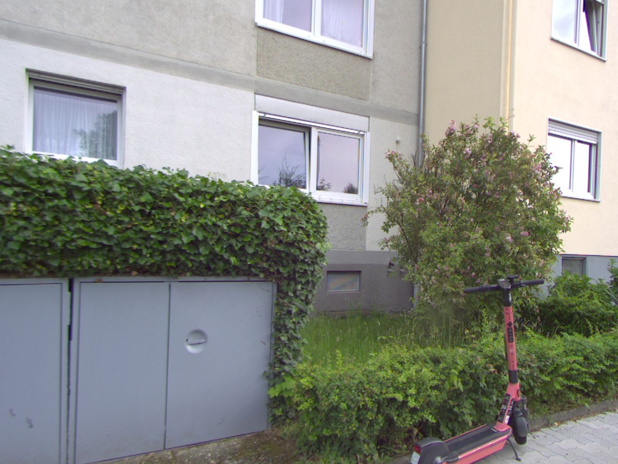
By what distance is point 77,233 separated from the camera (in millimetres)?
2581

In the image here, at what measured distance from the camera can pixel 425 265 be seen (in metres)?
5.50

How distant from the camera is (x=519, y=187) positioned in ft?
17.7

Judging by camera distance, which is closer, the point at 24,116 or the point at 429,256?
the point at 429,256

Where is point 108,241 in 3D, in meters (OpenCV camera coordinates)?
(-1.17, 0.05, 2.64)

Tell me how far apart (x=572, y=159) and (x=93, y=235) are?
1046cm

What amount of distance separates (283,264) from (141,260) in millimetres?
954

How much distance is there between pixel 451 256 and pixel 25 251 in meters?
4.15

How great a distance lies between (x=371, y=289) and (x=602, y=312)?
4090 mm

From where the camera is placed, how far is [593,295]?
6.87m

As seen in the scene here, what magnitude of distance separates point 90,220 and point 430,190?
506cm

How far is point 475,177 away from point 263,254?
338 cm

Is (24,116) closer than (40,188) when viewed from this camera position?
No

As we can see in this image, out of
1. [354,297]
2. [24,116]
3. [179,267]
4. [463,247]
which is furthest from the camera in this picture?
[354,297]

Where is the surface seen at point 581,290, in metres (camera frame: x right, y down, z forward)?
(4.36, 0.90, 6.93)

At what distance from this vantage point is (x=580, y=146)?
9.28m

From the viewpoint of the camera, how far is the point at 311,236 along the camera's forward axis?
3286 mm

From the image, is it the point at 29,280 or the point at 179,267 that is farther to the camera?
the point at 179,267

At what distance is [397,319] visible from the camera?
24.4 ft

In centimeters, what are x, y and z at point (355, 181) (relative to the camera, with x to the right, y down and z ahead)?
(90, -94, 867)

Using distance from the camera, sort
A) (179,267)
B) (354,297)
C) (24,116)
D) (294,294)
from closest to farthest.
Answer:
(179,267) < (294,294) < (24,116) < (354,297)

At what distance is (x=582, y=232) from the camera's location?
28.8 ft

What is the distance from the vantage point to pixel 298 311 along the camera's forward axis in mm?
3352
